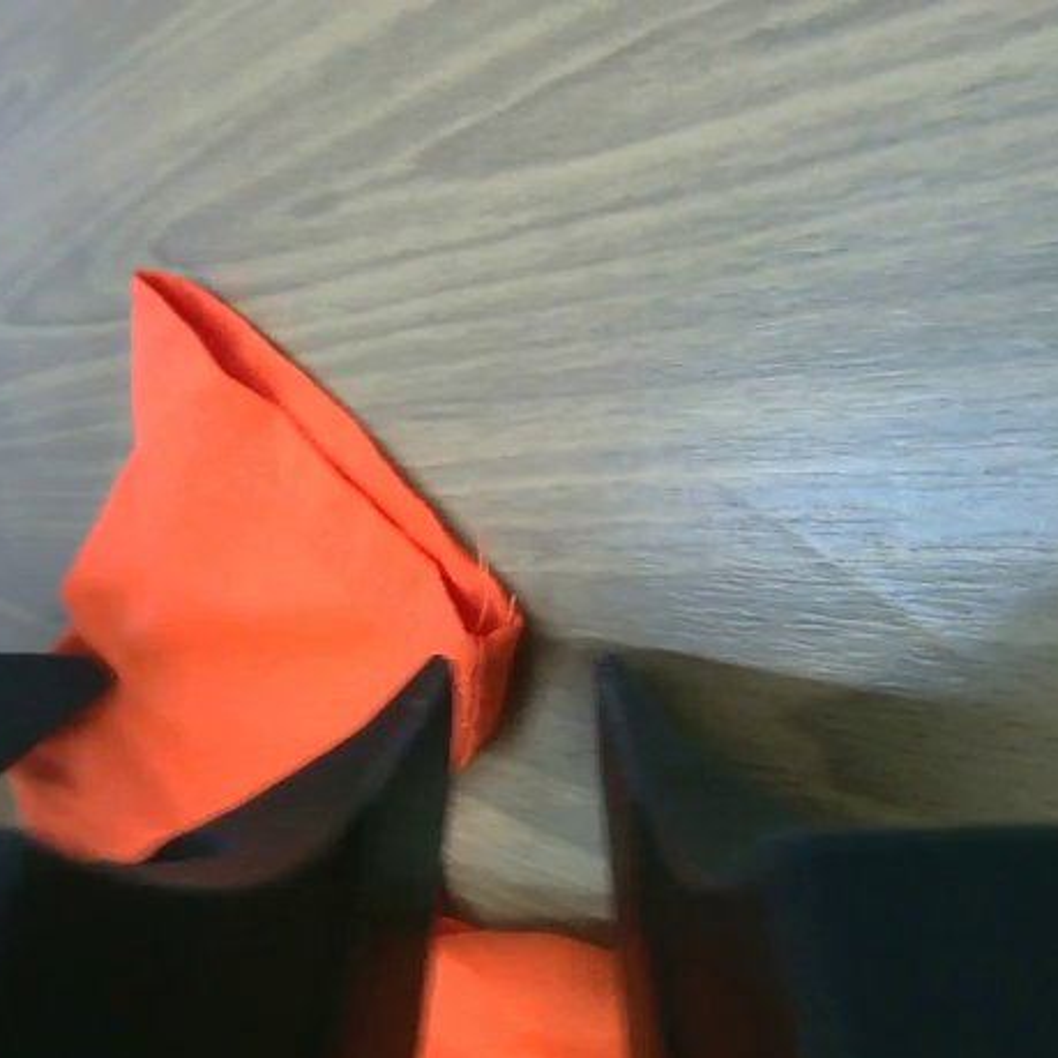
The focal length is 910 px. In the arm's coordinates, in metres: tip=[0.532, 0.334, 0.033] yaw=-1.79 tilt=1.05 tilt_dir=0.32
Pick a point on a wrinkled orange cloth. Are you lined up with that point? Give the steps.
Wrinkled orange cloth: pixel (263, 582)
Spot straight below the gripper: (572, 668)
Error right in the picture ≈ -0.087 m
Error up in the picture ≈ 0.012 m
Picture right, in the arm's axes = (cos(yaw), sin(yaw)) = (cos(-1.79), sin(-1.79)) = (-0.217, -0.976)
Picture up, in the arm's axes = (-sin(yaw), cos(yaw)) = (0.976, -0.217)
Move = error right × picture right + error up × picture up = -0.087 × (-0.217, -0.976) + 0.012 × (0.976, -0.217) = (0.031, 0.082) m
Target = tip + move = (0.532, 0.334) + (0.031, 0.082) = (0.563, 0.416) m
Distance to move = √(0.031² + 0.082²) = 0.088 m
Lined up (within 0.02 m)? 0.088 ≥ 0.02, so no
